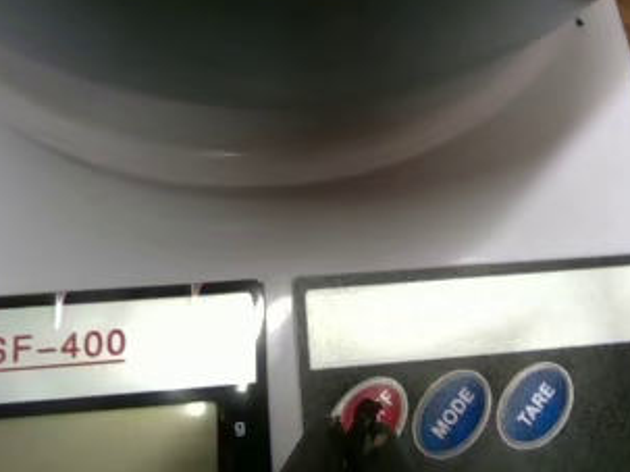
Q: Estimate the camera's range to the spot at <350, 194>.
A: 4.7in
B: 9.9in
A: A: 4.7in
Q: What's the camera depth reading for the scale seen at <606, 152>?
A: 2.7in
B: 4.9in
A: B: 4.9in
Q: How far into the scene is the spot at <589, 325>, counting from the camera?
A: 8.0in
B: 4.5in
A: B: 4.5in
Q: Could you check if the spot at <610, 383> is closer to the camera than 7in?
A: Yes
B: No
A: A: Yes
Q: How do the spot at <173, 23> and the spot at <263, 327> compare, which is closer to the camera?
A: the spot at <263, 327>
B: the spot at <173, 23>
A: B: the spot at <173, 23>
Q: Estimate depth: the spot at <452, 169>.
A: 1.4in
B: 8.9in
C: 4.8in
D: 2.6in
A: C: 4.8in
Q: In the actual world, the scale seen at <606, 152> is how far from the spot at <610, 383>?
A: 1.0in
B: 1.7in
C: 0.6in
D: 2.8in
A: B: 1.7in
